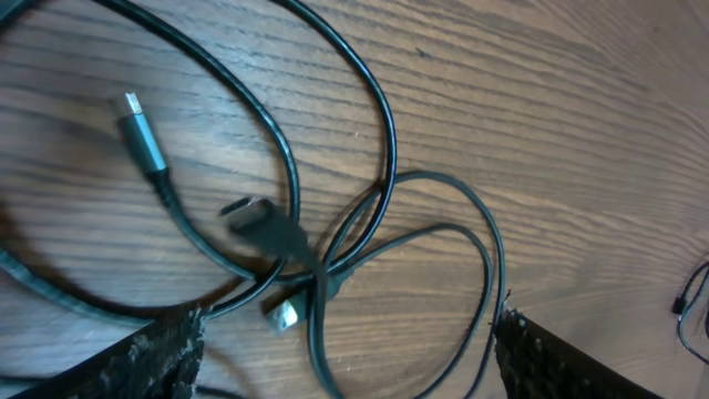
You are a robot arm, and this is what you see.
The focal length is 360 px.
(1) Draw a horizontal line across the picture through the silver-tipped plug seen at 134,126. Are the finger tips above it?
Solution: no
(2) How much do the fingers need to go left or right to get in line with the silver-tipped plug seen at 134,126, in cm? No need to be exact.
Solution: left: 8
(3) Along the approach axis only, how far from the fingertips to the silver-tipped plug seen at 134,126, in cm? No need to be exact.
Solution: 6
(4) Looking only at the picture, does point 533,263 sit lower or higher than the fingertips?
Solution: higher
